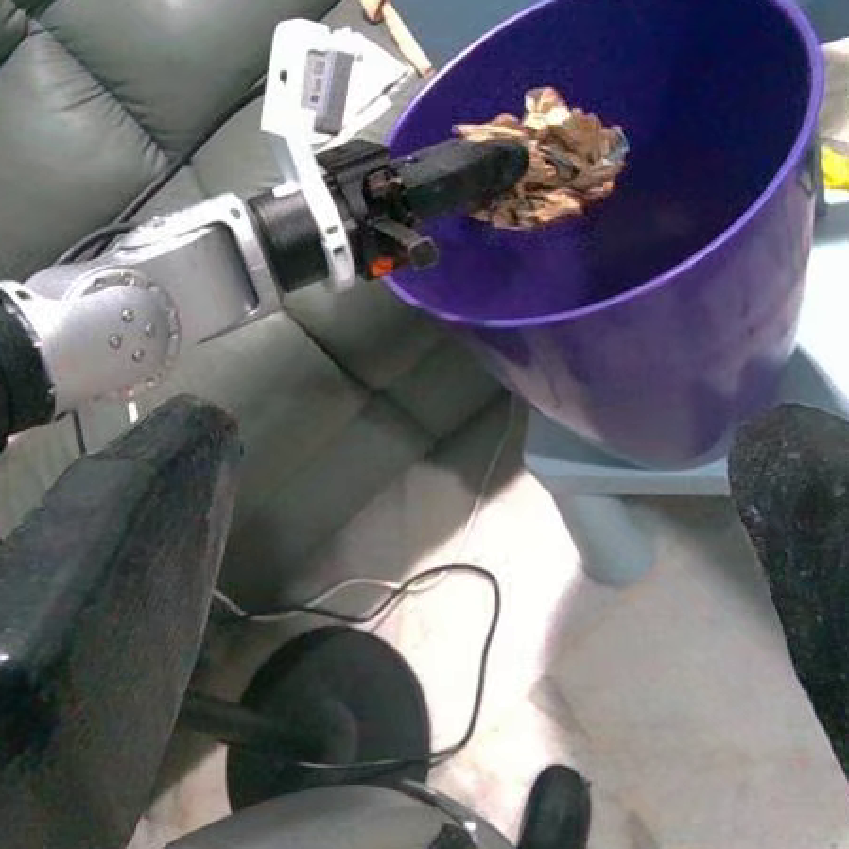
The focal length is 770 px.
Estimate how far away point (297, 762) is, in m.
0.89
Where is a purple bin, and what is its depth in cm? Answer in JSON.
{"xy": [638, 320], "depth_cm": 39.2}
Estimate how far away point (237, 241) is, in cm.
33.8
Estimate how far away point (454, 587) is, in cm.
98.7
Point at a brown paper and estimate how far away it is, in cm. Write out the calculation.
Location: (579, 154)
Edge pixels: (530, 91), (559, 221)
Size in the image = sqrt((559 - 530)**2 + (221 - 91)**2) = 133 px
Actual size ~ 7.1 cm
Depth = focal length * actual size / size in the image = 770 * 7.1 / 133 = 41.1 cm
